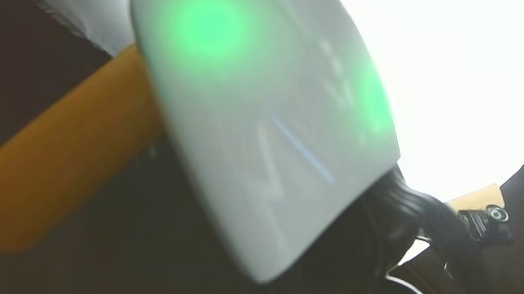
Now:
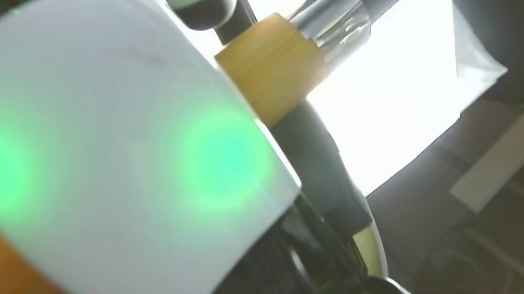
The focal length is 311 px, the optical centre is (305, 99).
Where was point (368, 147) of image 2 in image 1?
[468, 160]
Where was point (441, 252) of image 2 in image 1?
[520, 269]
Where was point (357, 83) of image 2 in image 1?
[461, 85]
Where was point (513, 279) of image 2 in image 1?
out of view
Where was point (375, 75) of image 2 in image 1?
[479, 75]
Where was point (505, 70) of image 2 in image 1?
out of view
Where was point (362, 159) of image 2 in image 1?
[461, 173]
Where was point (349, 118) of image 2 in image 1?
[450, 127]
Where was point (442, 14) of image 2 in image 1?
out of view
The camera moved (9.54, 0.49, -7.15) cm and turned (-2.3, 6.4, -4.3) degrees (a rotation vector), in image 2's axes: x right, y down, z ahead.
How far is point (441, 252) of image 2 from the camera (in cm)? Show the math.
Same point in image 1: (520, 269)
Lens distortion: too large to triangulate
Depth by eye ≈ 218.8 cm
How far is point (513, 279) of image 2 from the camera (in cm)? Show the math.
Same point in image 1: out of view, so can't triangulate
Depth by eye ≈ 195.1 cm
